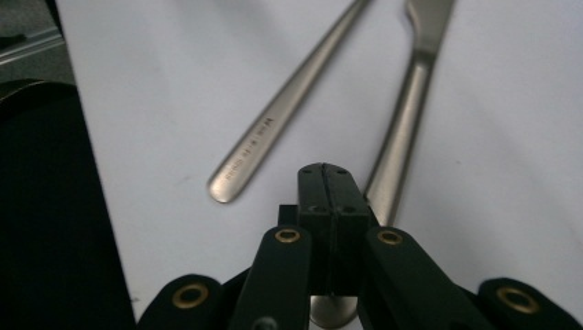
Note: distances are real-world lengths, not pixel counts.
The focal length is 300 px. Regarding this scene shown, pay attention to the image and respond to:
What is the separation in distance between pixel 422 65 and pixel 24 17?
52.39 inches

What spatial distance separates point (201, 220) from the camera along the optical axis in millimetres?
113

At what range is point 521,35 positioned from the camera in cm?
13.4

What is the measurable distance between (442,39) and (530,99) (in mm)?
44

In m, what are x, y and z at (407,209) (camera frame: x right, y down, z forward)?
(0.043, 0.017, 0.111)

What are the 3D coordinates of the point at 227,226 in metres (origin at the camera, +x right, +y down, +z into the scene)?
(-0.024, 0.023, 0.112)

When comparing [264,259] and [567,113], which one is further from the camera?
[567,113]

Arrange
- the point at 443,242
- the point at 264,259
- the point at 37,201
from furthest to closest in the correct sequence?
the point at 37,201, the point at 443,242, the point at 264,259

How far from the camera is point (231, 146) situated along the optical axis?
0.123m

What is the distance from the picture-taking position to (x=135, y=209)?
11.6cm

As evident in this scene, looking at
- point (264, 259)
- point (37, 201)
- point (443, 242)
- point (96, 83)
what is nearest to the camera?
point (264, 259)

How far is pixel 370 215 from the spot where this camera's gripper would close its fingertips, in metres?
0.042

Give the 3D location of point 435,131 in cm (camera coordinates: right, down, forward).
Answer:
(5.8, -1.4, 12.1)

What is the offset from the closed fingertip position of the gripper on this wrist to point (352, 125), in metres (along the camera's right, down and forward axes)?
(0.017, -0.023, 0.011)

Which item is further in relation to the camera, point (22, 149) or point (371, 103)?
point (22, 149)

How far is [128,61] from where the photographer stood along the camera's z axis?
0.460 ft

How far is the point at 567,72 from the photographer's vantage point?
126mm

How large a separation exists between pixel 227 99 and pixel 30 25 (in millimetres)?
1235

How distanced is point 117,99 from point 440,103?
14.1cm

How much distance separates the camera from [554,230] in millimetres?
106

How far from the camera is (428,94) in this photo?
0.413ft

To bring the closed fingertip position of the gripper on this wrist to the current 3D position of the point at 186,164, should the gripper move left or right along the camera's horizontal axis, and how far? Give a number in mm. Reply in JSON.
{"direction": "left", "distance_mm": 51}

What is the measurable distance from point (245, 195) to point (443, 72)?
3.94 inches

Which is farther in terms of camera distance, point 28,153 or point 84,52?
point 28,153

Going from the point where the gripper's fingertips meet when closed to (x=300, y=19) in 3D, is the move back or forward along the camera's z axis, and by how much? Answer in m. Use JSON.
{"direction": "forward", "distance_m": 0.031}

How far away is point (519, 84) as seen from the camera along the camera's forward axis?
12.6 centimetres

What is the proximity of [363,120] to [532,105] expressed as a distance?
70 mm
